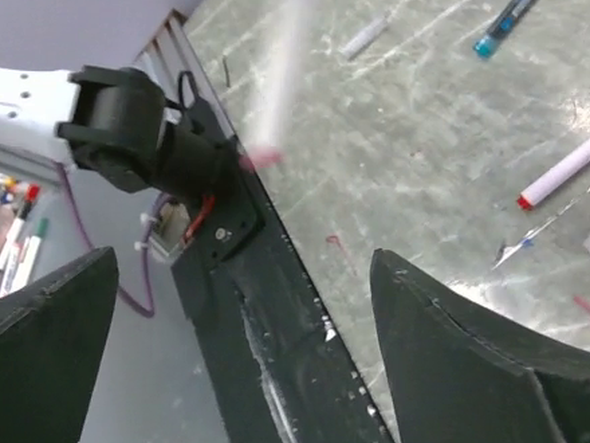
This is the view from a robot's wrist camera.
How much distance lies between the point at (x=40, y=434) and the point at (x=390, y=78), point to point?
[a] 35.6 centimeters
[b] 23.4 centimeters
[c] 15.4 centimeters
a
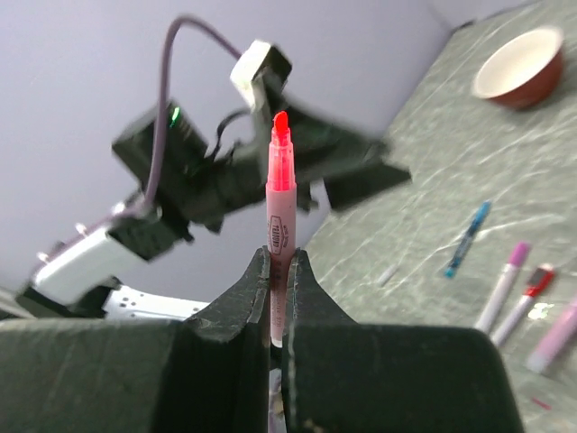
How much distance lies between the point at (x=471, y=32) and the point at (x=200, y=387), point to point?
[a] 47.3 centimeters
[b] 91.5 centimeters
b
